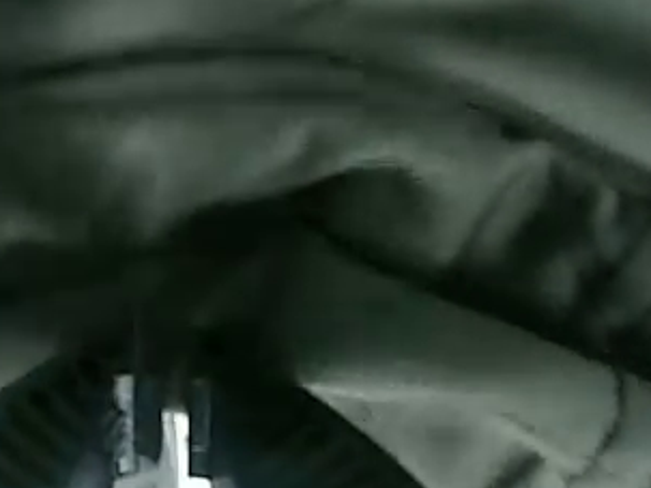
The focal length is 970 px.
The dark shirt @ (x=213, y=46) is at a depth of 125 mm.
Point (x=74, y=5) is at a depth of 120 mm.
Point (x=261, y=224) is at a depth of 139 mm.
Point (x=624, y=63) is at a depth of 128 mm.
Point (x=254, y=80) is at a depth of 126 mm.
